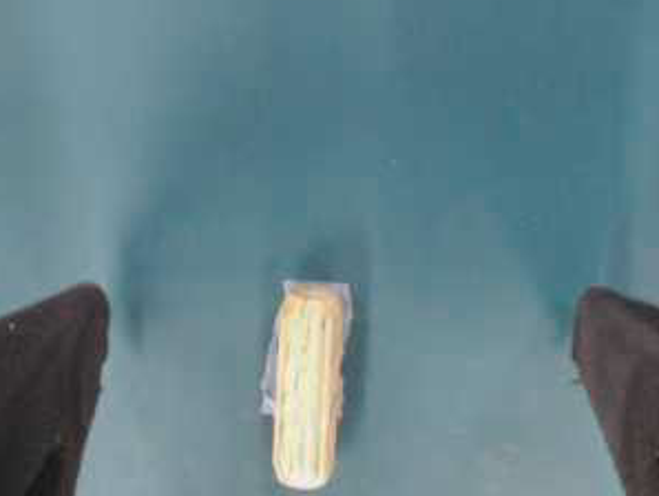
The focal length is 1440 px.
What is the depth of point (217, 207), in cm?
15.5
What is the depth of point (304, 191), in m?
0.15
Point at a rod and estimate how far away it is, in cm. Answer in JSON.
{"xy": [308, 381], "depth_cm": 15.1}
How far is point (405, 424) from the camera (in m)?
0.16
